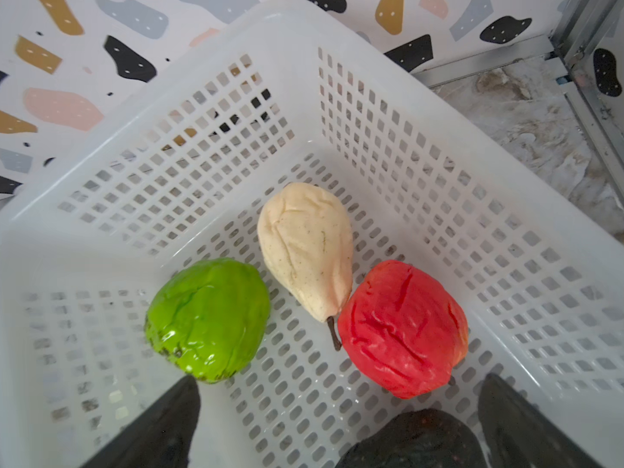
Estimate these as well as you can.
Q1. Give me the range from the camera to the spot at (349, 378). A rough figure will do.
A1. 21 centimetres

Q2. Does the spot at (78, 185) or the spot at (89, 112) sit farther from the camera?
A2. the spot at (89, 112)

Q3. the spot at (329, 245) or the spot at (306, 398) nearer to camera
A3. the spot at (329, 245)

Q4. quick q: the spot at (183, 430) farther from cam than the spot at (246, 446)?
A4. nope

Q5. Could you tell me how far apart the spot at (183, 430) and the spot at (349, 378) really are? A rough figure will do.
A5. 14 centimetres

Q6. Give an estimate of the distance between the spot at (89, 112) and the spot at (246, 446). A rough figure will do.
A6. 32 centimetres

